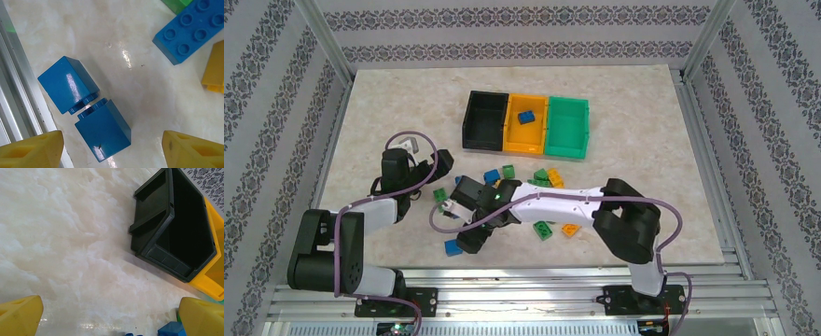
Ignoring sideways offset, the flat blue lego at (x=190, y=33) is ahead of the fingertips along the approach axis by 4.7 centimetres.
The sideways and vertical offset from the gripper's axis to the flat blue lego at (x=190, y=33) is 6.3 centimetres to the right and 6.2 centimetres up.
